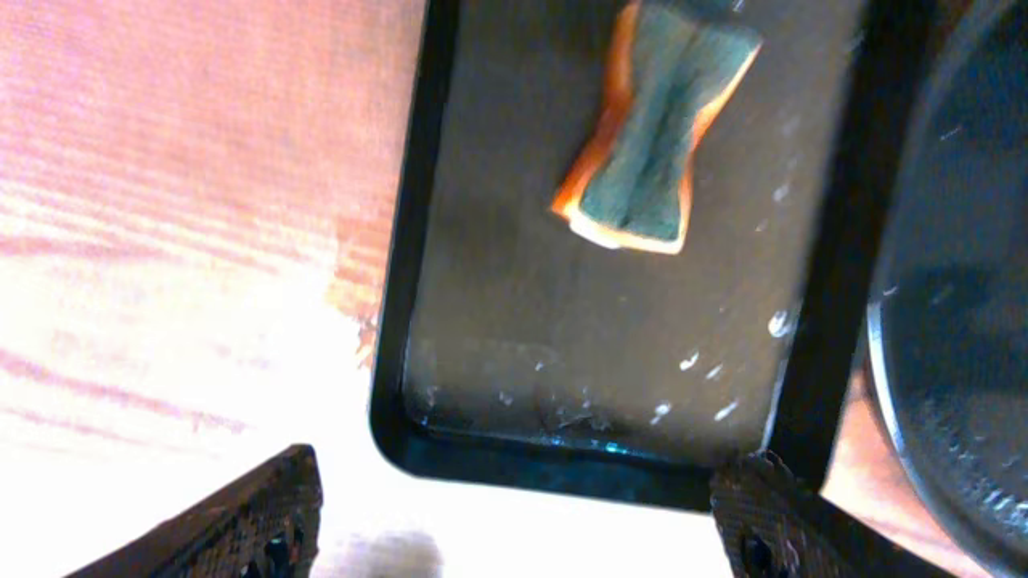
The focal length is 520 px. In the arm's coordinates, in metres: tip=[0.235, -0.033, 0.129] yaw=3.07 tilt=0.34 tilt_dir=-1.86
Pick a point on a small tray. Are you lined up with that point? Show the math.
Small tray: pixel (476, 233)
Going straight down, the gripper lands at: (493, 327)
Error right in the image ≈ -0.007 m
Error up in the image ≈ 0.042 m
Image right, in the arm's axes = (cos(yaw), sin(yaw)) = (cos(3.07), sin(3.07)) = (-0.997, 0.072)
Image up, in the arm's axes = (-sin(yaw), cos(yaw)) = (-0.072, -0.997)
Move = error right × image right + error up × image up = -0.007 × (-0.997, 0.072) + 0.042 × (-0.072, -0.997) = (0.004, -0.042) m
New position = tip + move = (0.235, -0.033) + (0.004, -0.042) = (0.239, -0.075) m
Distance to move = √(0.004² + (-0.042)²) = 0.042 m
Lined up (within 0.02 m)? 0.042 ≥ 0.02, so no
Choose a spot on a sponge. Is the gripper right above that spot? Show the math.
Sponge: pixel (680, 58)
Going straight down, the gripper lands at: (493, 327)
Error right in the image ≈ 0.069 m
Error up in the image ≈ 0.108 m
Image right, in the arm's axes = (cos(yaw), sin(yaw)) = (cos(3.07), sin(3.07)) = (-0.997, 0.072)
Image up, in the arm's axes = (-sin(yaw), cos(yaw)) = (-0.072, -0.997)
Move = error right × image right + error up × image up = 0.069 × (-0.997, 0.072) + 0.108 × (-0.072, -0.997) = (-0.077, -0.103) m
New position = tip + move = (0.235, -0.033) + (-0.077, -0.103) = (0.158, -0.136) m
Distance to move = √((-0.077)² + (-0.103)²) = 0.129 m
Lined up (within 0.02 m)? 0.129 ≥ 0.02, so no
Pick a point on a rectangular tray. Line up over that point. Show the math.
Rectangular tray: pixel (490, 456)
Going straight down, the gripper lands at: (493, 327)
Error right in the image ≈ -0.001 m
Error up in the image ≈ -0.055 m
Image right, in the arm's axes = (cos(yaw), sin(yaw)) = (cos(3.07), sin(3.07)) = (-0.997, 0.072)
Image up, in the arm's axes = (-sin(yaw), cos(yaw)) = (-0.072, -0.997)
Move = error right × image right + error up × image up = -0.001 × (-0.997, 0.072) + (-0.055) × (-0.072, -0.997) = (0.005, 0.055) m
New position = tip + move = (0.235, -0.033) + (0.005, 0.055) = (0.240, 0.022) m
Distance to move = √(0.005² + 0.055²) = 0.055 m
Lined up before moving (within 0.02 m)? 0.055 ≥ 0.02, so no
